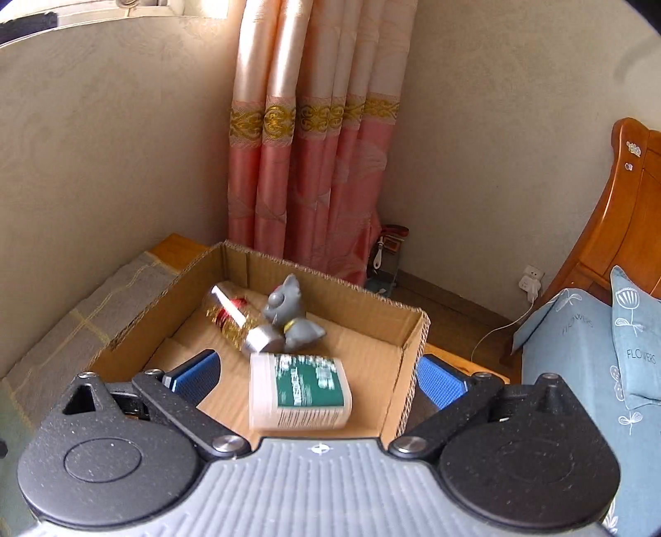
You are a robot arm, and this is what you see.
**camera to point (122, 217) distance pls**
I'd estimate 0.374 m.

**camera distance: point (554, 192) less than point (202, 49)? Return a boolean.**
false

**For point (507, 304) and point (248, 210), how much farther from the camera is the first?**
Around 0.575 m, I think.

**What's the spatial distance between point (554, 192) and point (122, 217)?**
1.178 m or so.

**Between point (248, 210) and point (405, 331), what's the distance?**
About 0.350 m, straight-line.

**Find the depth of point (441, 332).**
The camera is 1.119 m from point (441, 332).

